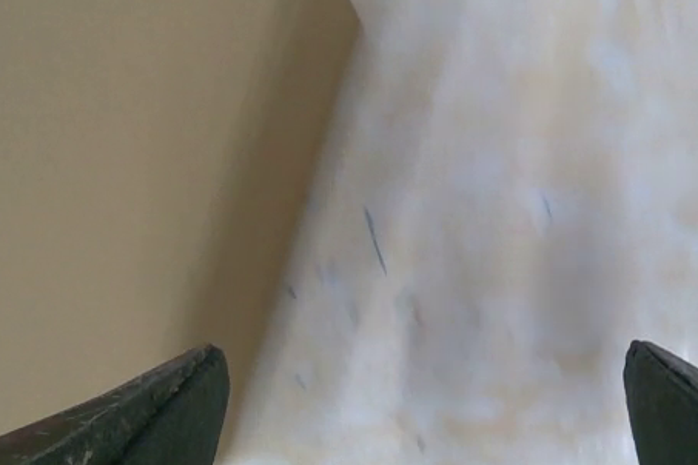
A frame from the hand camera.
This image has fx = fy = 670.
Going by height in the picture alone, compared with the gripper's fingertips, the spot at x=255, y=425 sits lower.
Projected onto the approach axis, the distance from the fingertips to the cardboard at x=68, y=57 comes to 0.107 m.
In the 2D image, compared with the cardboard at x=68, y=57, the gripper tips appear lower.
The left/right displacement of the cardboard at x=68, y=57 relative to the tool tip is 0.116 m left.
